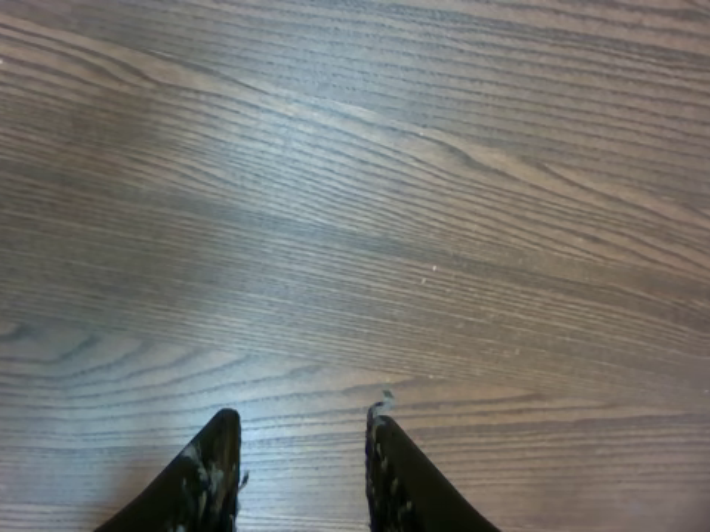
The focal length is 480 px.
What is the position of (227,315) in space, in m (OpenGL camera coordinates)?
(-0.080, -0.031, -0.292)

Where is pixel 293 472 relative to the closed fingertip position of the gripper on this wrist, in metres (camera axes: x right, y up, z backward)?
(-0.034, -0.112, -0.240)

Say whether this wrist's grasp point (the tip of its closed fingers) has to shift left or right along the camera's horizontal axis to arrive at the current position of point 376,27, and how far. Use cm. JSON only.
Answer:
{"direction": "right", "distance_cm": 2.2}

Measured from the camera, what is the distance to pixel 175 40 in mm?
246

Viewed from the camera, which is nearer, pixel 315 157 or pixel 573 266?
pixel 315 157

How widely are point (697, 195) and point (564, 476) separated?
243 millimetres

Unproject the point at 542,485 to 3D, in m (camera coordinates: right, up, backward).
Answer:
(0.153, -0.181, -0.409)

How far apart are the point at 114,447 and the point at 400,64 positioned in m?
0.295

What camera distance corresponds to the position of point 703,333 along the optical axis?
41.5cm

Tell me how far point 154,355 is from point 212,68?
0.171m

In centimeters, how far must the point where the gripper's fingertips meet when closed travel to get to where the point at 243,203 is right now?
20.4

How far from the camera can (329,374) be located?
324 mm

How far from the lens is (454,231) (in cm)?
32.4

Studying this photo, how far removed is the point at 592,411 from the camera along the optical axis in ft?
1.320

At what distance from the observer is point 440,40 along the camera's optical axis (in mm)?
289

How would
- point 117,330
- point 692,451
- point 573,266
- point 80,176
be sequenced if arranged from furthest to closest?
1. point 692,451
2. point 573,266
3. point 117,330
4. point 80,176

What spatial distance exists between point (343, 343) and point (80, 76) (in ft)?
0.719

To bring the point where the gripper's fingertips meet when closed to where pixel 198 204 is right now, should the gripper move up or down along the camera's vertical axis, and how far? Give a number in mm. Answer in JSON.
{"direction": "up", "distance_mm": 69}

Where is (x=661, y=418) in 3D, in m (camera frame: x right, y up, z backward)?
(0.258, -0.130, -0.428)

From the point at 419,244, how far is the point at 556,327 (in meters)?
0.133

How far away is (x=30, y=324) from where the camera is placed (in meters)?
0.258

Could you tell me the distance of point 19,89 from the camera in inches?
9.03

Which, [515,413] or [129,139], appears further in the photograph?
[515,413]

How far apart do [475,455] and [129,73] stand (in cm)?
35.4

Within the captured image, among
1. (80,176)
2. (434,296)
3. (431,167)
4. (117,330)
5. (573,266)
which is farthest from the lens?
(573,266)

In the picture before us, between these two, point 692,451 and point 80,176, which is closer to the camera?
point 80,176

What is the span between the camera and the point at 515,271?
0.346 meters
